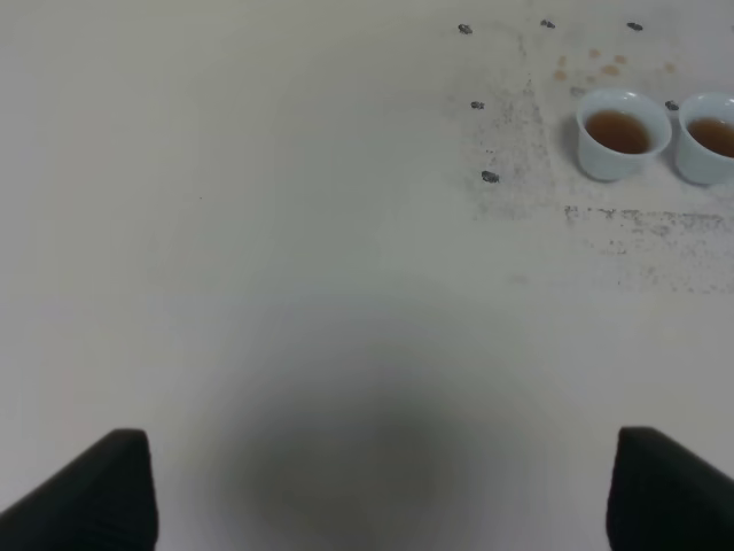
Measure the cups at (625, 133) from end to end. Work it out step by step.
Real size ≈ 6.2 cm
Opposite edges: (580, 135), (671, 132)
Size in pixels = √((671 − 580)² + (135 − 132)²) = 91 px
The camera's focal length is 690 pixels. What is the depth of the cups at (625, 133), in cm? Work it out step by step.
Depth = focal length × real size ÷ size in pixels = 690 × 6.2 ÷ 91 = 47.0 cm
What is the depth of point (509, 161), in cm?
47.8
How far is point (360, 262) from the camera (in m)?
0.419
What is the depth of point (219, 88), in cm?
49.1
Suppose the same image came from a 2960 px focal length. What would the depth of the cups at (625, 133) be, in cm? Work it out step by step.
Depth = focal length × real size ÷ size in pixels = 2960 × 6.2 ÷ 91 = 201.7 cm
